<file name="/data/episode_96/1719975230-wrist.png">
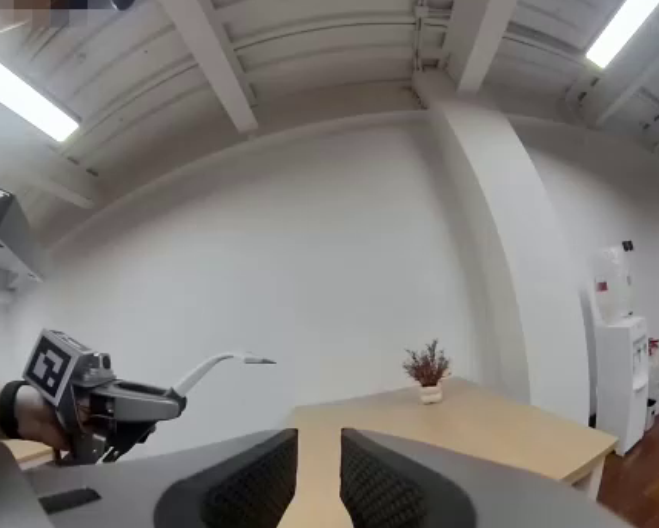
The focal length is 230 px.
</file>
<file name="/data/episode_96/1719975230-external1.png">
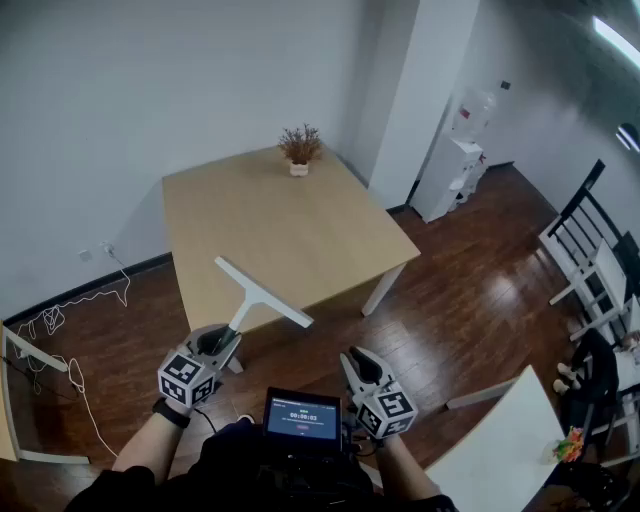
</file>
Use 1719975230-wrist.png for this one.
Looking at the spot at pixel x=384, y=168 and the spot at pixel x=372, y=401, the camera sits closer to the spot at pixel x=372, y=401.
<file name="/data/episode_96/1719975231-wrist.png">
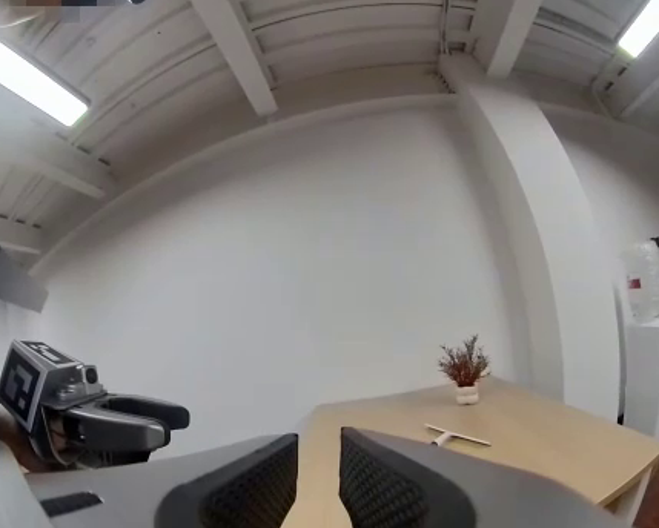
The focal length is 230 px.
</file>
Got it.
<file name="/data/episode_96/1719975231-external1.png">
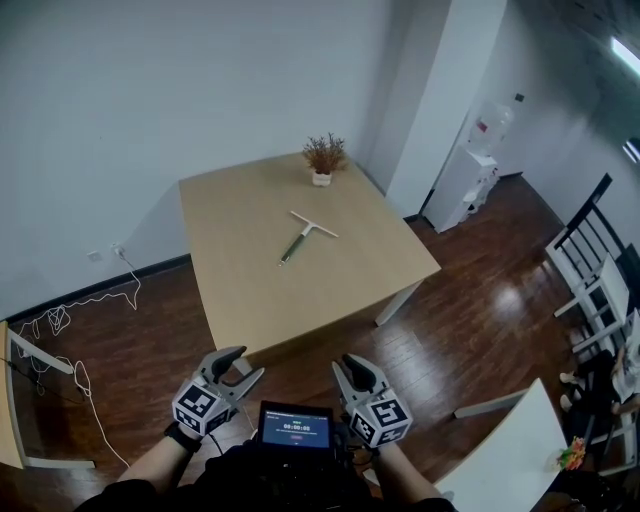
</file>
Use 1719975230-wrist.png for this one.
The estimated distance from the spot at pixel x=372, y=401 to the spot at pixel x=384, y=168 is 5.0 ft.
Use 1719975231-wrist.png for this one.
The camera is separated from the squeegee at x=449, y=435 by 1.9 ft.
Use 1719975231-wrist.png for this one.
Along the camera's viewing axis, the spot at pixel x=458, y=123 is 5.0 ft out.
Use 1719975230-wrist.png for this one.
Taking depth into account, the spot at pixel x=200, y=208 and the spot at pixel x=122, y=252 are 2.9 ft apart.
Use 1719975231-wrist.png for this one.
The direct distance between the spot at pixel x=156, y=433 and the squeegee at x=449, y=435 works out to 2.6 ft.
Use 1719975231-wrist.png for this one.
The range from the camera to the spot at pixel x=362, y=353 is 4.0 ft.
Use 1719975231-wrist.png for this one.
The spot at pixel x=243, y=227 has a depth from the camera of 4.9 ft.
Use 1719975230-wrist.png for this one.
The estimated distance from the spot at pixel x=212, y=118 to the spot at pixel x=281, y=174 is 3.1 ft.
